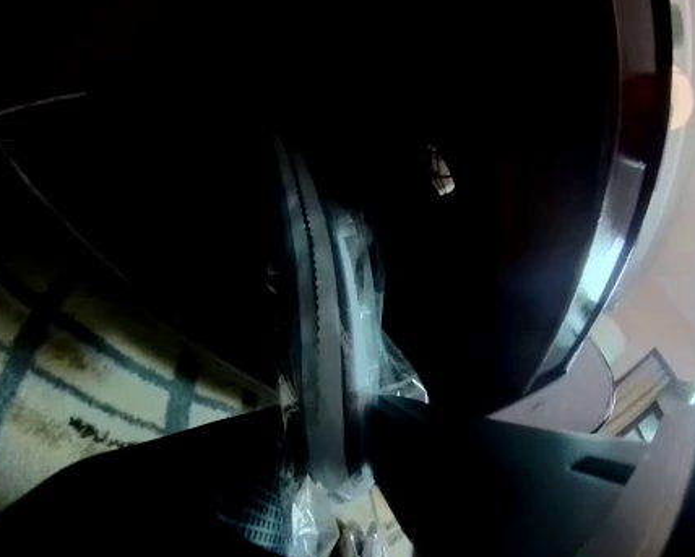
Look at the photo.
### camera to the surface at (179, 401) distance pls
16.9 centimetres

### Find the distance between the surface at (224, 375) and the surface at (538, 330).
29.6 centimetres

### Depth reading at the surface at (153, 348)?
16.8 centimetres

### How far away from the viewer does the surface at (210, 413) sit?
19.4 centimetres

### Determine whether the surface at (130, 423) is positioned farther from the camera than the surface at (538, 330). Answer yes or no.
no

